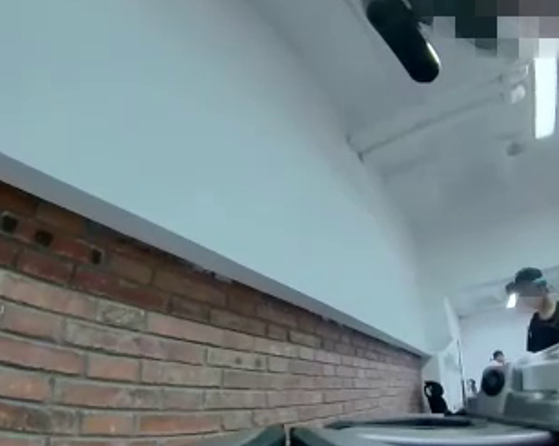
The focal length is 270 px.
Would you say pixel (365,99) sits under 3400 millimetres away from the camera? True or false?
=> true
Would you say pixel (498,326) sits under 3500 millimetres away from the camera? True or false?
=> false
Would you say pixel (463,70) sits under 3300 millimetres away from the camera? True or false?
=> true
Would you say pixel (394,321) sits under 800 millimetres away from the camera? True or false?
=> false
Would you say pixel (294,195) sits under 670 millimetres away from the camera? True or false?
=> false
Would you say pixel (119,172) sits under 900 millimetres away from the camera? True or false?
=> true
